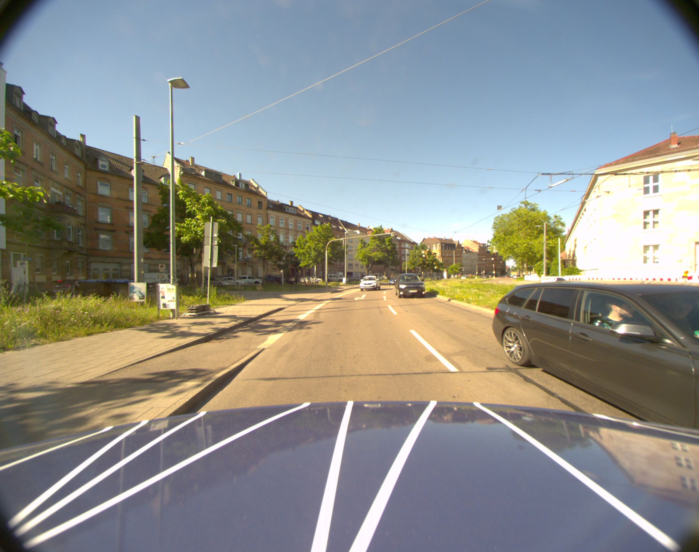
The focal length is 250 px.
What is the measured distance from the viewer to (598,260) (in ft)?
90.0

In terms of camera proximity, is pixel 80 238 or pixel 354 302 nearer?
pixel 354 302

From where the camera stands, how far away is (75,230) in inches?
1075

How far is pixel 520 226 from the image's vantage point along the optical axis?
5226 cm

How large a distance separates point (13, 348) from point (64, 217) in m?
31.8

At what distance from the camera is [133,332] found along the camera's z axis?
23.3ft

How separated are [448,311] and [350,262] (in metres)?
65.4

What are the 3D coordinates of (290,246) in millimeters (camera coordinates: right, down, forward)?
(-14071, -7500, 57133)

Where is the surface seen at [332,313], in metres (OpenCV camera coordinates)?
(-0.86, 1.59, 11.31)

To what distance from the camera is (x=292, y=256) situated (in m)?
58.8

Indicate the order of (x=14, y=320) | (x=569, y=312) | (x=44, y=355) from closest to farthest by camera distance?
(x=569, y=312), (x=44, y=355), (x=14, y=320)

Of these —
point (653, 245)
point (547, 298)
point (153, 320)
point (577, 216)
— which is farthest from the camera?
point (577, 216)

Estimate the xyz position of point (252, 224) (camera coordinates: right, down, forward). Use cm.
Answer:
(-2005, -1106, 4975)

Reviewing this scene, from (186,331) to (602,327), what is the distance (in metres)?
9.20

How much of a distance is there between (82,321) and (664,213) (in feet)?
140

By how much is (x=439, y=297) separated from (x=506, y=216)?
5304cm

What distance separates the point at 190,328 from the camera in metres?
7.89

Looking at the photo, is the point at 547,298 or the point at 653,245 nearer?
the point at 547,298

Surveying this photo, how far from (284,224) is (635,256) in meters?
55.2

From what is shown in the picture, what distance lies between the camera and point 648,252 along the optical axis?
975 inches

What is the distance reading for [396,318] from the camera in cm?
943

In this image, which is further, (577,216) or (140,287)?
(577,216)

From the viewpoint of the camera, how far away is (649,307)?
2566mm
